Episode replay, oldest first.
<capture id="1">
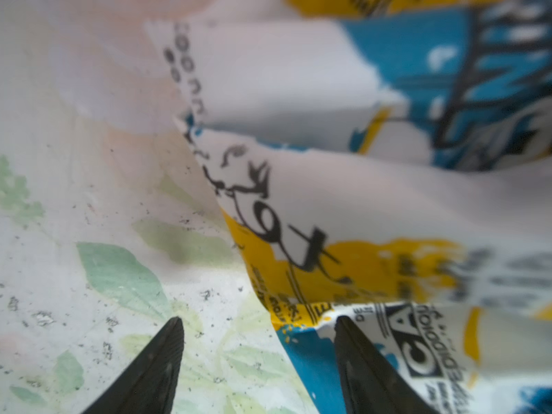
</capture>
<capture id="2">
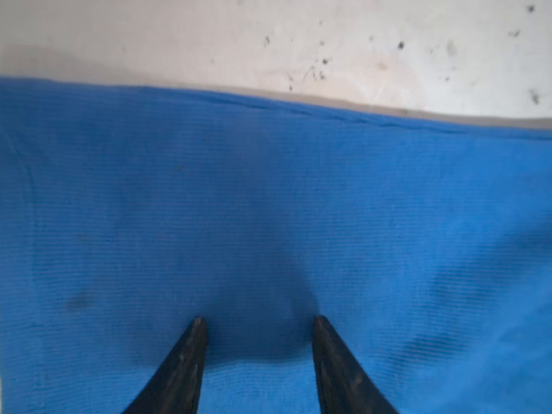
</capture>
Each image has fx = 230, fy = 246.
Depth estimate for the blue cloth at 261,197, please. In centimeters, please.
9.1 centimeters.

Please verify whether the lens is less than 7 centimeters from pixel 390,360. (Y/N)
N.

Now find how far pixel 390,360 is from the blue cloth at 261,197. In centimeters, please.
8.3 centimeters.

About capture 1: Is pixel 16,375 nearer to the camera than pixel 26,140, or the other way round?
Pixel 26,140.

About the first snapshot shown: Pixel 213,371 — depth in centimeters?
13.2 centimeters.

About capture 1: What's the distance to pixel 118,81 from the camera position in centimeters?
7.8 centimeters.

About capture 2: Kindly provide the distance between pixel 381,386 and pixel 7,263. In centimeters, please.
15.6 centimeters.

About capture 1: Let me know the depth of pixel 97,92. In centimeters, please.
7.9 centimeters.

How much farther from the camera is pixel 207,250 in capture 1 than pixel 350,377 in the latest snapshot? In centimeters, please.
3.6 centimeters.

